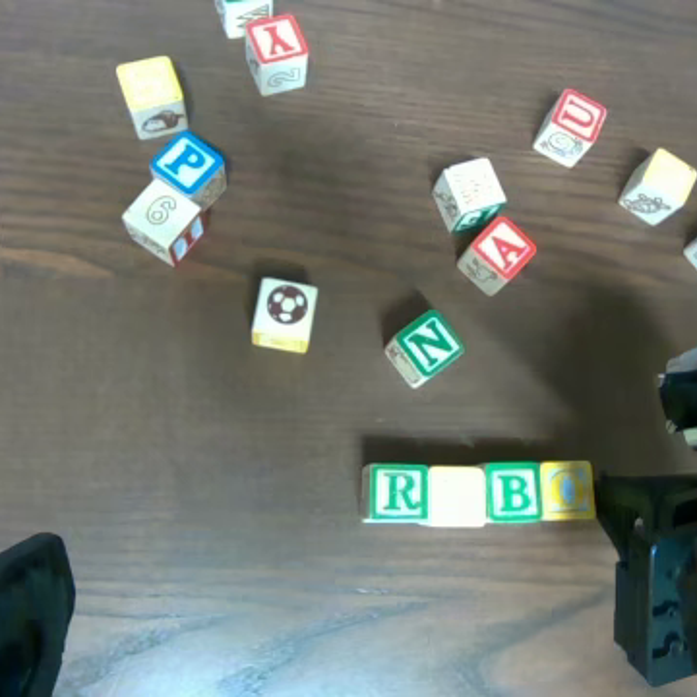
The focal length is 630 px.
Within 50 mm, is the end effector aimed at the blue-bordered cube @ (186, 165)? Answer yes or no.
No.

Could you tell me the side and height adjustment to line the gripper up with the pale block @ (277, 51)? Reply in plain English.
The lateral and vertical move bringing the gripper in line with the pale block @ (277, 51) is 54 mm to the left and 68 mm up.

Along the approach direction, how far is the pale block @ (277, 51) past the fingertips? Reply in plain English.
In the gripper's forward direction, the gap from the tips to the pale block @ (277, 51) measures 333 mm.

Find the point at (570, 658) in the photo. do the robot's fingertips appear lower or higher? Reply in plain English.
In the photo, the robot's fingertips appear higher than the point at (570, 658).

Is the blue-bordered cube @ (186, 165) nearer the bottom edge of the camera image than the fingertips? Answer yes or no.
No.

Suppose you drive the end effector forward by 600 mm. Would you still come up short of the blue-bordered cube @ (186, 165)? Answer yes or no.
No.

